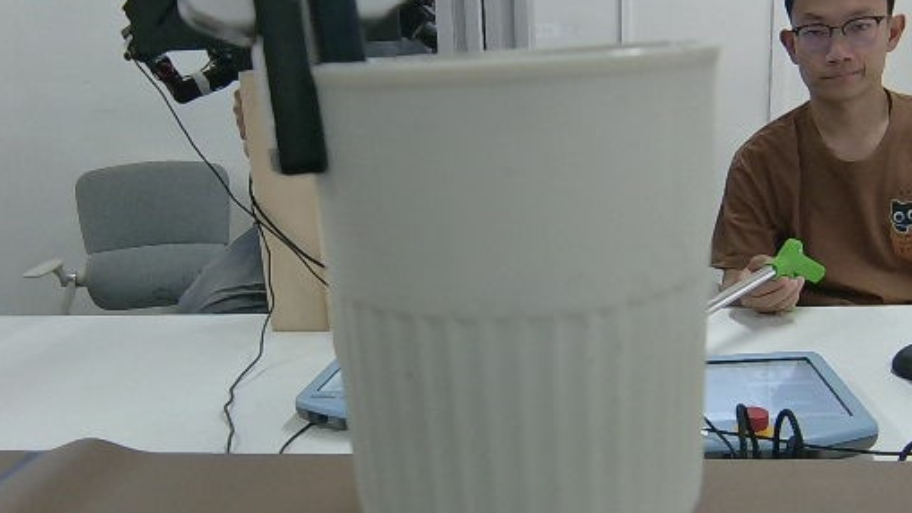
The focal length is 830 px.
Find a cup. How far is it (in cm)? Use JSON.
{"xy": [516, 196], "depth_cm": 17.5}
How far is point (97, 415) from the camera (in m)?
1.016
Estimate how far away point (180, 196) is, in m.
2.475
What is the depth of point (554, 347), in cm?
18.7
